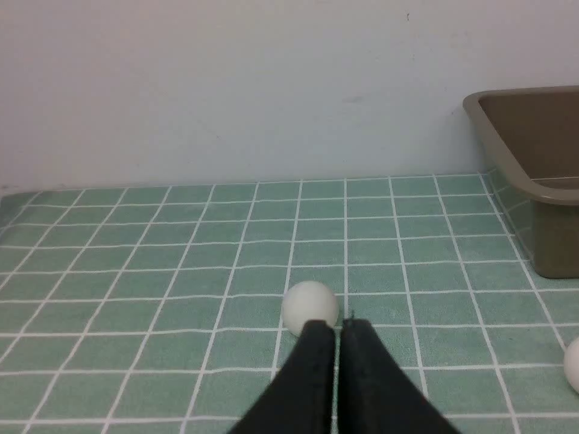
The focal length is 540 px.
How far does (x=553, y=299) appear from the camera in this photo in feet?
1.209

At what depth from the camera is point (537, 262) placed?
15.04 inches

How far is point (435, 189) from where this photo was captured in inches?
20.48

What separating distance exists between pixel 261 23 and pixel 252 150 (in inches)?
4.86

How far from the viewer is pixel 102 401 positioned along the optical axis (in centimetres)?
32.4

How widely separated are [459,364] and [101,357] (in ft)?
0.740

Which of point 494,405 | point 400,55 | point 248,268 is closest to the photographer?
point 494,405

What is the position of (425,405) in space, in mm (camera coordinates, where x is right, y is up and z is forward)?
(20, -28, 80)

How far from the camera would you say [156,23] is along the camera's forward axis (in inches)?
19.50

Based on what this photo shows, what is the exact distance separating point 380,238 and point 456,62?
0.194 metres

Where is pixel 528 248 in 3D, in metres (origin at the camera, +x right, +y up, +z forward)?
(0.177, -0.024, 0.395)

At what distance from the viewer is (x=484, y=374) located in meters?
0.318

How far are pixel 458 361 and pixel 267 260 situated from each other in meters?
0.171

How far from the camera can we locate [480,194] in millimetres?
502

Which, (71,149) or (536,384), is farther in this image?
(71,149)

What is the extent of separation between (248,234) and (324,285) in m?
0.113

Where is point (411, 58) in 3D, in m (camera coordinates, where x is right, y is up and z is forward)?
(0.115, 0.150, 0.511)

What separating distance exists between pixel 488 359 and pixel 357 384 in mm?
272

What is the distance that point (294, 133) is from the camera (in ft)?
1.782

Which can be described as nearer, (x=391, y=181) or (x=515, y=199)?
(x=515, y=199)

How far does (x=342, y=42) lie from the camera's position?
0.502 meters

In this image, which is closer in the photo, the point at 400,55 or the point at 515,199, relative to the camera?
the point at 515,199

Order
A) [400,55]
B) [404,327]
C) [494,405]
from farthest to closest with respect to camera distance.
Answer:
[400,55], [404,327], [494,405]
